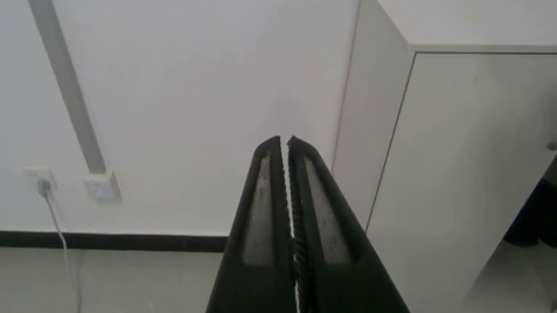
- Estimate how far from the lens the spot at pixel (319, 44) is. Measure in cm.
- Depth: 67.6 cm.
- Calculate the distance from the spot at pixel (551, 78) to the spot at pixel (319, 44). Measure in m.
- It's about 0.345 m.
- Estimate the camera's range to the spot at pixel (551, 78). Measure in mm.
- It's about 447 mm away.
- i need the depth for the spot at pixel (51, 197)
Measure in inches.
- Maybe 35.1 in.
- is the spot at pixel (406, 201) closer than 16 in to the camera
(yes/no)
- No.
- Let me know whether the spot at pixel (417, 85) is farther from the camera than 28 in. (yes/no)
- No.
